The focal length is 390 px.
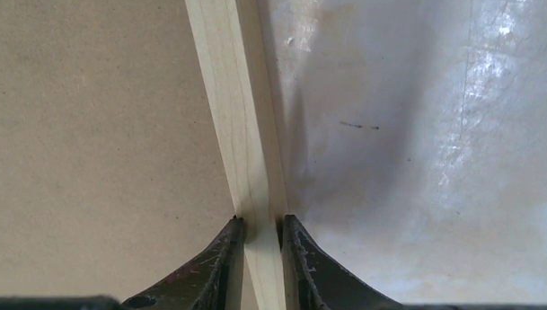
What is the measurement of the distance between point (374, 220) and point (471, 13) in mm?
75

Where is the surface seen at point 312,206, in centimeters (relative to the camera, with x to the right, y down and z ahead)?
(1.5, 2.0, 14.8)

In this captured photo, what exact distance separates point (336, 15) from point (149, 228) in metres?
0.13

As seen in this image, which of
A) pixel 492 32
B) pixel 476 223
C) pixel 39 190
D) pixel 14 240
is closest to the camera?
pixel 492 32

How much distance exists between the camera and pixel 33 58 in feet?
0.48

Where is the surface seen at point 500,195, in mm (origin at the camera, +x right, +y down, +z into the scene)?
(73, 13, 123)

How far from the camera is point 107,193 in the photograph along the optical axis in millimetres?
176

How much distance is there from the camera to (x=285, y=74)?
0.409 feet

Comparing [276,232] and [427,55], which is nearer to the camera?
[427,55]

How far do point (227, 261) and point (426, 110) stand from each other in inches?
2.88

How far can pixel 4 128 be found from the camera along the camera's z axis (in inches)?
6.81

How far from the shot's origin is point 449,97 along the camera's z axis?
4.46 inches

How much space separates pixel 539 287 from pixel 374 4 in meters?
0.12

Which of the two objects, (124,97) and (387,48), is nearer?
(387,48)

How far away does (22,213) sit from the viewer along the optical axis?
20.4cm

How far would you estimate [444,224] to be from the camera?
0.14 metres

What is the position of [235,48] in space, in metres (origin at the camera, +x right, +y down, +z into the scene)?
(-0.011, -0.031, 0.115)

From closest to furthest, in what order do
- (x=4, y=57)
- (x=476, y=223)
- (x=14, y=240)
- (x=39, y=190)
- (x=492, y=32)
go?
(x=492, y=32) → (x=476, y=223) → (x=4, y=57) → (x=39, y=190) → (x=14, y=240)

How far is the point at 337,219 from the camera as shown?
14.8cm

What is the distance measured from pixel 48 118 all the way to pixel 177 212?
6.6 cm

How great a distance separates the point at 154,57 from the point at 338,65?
62 mm

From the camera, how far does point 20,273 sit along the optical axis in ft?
0.79

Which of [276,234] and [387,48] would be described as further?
[276,234]
